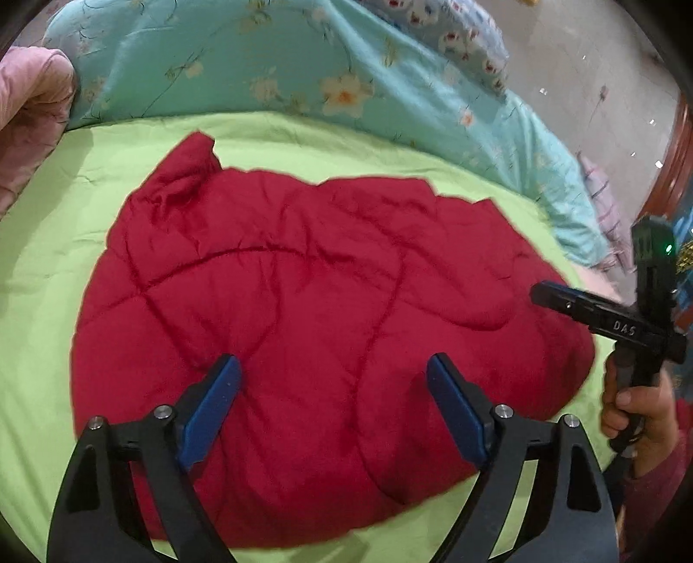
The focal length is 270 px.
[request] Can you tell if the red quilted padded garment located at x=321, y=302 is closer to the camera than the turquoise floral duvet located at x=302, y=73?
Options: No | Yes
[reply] Yes
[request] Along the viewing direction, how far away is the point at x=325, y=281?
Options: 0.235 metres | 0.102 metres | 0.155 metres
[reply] 0.155 metres
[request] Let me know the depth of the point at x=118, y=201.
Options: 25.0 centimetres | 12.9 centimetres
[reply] 25.0 centimetres
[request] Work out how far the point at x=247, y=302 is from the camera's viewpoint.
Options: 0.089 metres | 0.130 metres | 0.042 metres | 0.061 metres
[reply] 0.130 metres
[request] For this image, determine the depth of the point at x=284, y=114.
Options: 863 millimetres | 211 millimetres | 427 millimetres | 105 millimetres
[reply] 427 millimetres
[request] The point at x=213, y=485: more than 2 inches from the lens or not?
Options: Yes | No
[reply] Yes
